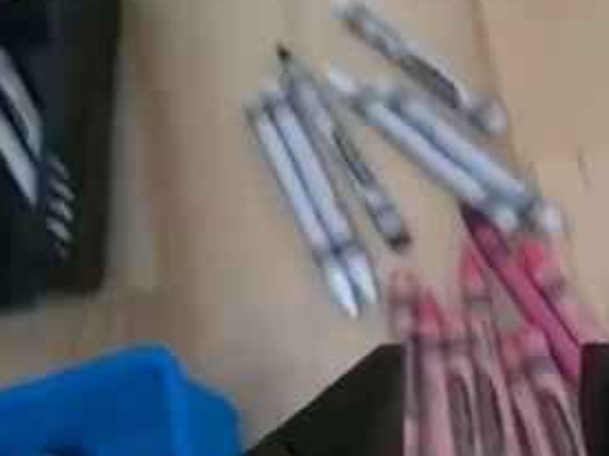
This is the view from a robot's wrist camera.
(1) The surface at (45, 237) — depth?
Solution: 24.4 cm
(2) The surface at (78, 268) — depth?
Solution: 26.6 cm
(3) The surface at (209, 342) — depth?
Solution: 26.5 cm
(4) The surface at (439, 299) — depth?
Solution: 23.7 cm
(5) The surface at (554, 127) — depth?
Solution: 23.7 cm
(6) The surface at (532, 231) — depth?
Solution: 23.1 cm
